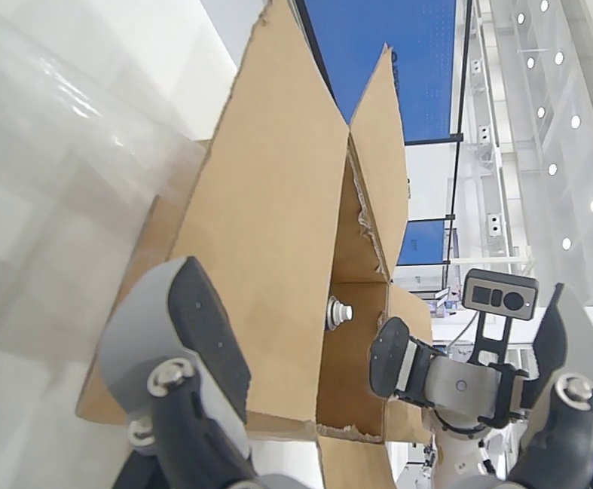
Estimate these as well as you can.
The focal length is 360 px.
Which is closer to where the photo was taken from, point (516, 74) or point (438, 51)?
Answer:
The closer one is point (438, 51).
Which is closer to where the photo was taken from, point (433, 18) or point (438, 77)?
Answer:
The closer one is point (433, 18).
Which is closer to where the photo was taken from, point (527, 44) or point (362, 173)?
Answer:
The closer one is point (362, 173).
distance from camera to point (501, 25)?
Answer:
That's 7.8 m.
how far apart point (438, 77) and point (527, 44)
Answer:
Straight line: 7.3 m.
